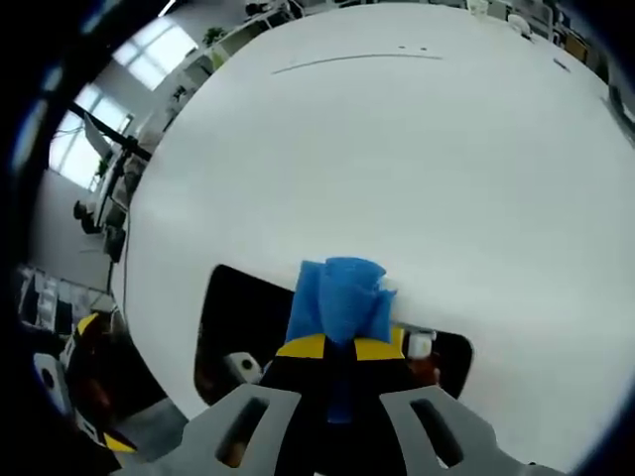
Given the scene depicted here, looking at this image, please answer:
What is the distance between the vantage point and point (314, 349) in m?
0.088

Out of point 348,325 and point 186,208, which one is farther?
point 186,208

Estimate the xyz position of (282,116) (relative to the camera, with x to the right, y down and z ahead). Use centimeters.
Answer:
(-6.0, -15.9, 22.5)

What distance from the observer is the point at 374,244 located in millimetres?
145

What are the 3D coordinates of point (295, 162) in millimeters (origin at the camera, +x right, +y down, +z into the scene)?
(-34, -78, 192)

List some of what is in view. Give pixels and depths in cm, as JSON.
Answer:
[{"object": "cleaning cloth", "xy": [340, 297], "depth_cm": 10.2}]

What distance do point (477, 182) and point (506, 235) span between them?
1.83 inches

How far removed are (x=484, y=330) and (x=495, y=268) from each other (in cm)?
4.3

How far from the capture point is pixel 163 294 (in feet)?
0.720

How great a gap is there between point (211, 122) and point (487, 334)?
488 mm

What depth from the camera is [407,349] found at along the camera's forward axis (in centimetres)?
10.8

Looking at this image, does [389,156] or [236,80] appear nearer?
[389,156]

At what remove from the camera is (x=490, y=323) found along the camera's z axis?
10.2cm

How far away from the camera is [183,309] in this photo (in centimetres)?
19.6

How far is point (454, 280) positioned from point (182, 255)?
0.951 feet

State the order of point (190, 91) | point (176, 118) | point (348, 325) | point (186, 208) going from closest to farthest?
point (348, 325)
point (186, 208)
point (176, 118)
point (190, 91)

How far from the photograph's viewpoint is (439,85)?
0.165 metres

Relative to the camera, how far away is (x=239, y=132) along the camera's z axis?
249 mm
